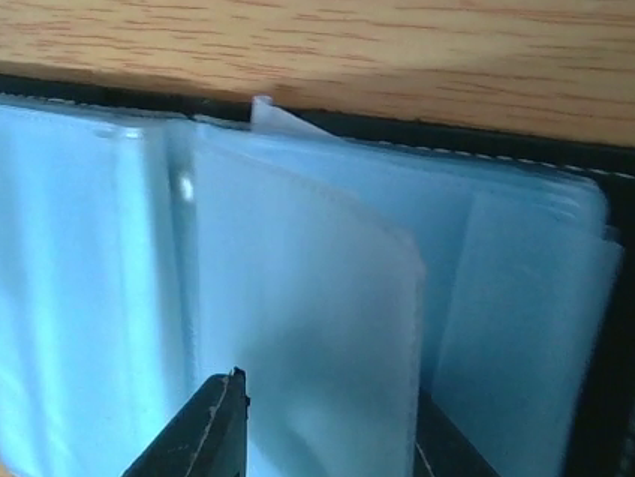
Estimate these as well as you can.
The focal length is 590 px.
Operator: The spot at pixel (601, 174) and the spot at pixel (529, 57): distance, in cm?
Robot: 1.8 cm
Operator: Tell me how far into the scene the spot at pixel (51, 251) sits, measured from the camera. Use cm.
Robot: 12.0 cm
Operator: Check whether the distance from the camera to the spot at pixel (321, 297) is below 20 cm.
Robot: Yes
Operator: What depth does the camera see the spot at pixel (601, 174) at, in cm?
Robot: 7.6 cm
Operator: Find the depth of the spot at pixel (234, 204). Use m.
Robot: 0.096 m
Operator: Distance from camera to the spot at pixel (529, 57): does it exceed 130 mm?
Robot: No
